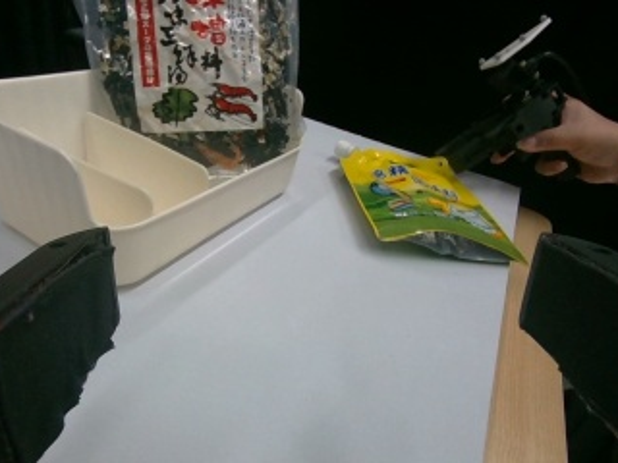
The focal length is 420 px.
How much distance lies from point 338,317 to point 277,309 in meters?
0.040

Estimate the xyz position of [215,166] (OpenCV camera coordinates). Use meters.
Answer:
(-0.079, -0.054, 0.346)

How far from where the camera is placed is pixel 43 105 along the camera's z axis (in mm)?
284

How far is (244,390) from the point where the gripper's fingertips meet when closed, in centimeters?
12.7

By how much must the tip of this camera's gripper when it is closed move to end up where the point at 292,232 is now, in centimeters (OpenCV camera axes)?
(-1.6, -0.7, 23.3)

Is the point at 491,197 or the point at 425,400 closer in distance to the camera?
the point at 425,400

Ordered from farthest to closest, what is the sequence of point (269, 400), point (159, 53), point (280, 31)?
point (280, 31), point (159, 53), point (269, 400)

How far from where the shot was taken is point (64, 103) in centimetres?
29.9

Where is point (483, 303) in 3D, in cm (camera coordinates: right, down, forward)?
(12.8, 5.4, 31.9)

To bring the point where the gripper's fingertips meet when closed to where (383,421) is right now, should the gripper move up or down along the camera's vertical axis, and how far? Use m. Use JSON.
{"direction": "down", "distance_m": 0.089}

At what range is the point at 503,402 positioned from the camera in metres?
0.260

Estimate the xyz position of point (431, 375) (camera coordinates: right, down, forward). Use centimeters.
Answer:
(7.1, 8.4, 24.9)

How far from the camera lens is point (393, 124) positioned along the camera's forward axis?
0.722m

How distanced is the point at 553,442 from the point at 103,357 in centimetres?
25.1

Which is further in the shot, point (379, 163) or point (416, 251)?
point (379, 163)

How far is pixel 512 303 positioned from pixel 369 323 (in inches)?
5.43

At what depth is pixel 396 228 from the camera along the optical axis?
34.0 centimetres

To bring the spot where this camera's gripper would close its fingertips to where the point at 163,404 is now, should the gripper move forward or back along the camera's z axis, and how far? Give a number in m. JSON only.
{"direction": "forward", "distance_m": 0.082}

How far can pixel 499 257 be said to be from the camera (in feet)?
1.210

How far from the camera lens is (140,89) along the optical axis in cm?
31.3

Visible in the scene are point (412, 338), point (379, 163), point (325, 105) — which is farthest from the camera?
point (325, 105)

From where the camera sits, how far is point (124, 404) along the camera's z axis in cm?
19.1

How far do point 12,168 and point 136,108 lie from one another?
112 mm

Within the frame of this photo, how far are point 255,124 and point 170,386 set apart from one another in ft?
0.720

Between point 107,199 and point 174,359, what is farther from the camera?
point 107,199

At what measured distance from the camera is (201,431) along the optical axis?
189mm

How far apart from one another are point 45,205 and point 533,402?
31.5cm
